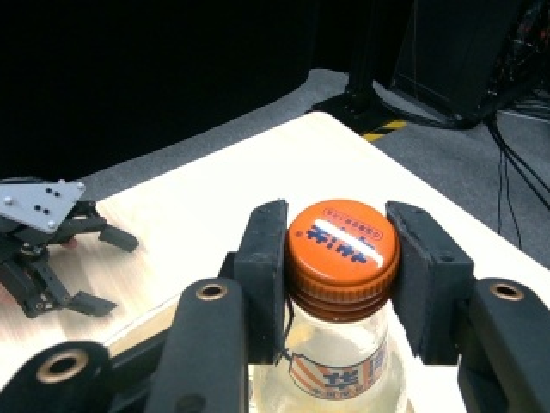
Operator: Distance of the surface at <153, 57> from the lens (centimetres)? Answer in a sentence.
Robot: The estimated depth of the surface at <153, 57> from the camera is 115.9 cm.
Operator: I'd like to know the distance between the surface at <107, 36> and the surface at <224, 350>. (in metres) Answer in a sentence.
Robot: The vector from the surface at <107, 36> to the surface at <224, 350> has a length of 1.187 m.
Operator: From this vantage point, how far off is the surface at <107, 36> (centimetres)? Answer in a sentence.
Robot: The z-distance from the camera to the surface at <107, 36> is 104.5 cm.
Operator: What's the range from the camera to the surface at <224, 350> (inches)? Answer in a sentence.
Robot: Seen from the camera, the surface at <224, 350> lies at a depth of 2.2 in.
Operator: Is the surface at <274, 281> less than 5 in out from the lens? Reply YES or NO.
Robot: YES
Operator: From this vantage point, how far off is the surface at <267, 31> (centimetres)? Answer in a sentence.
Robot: Looking through the camera, the surface at <267, 31> is about 136.8 cm away.
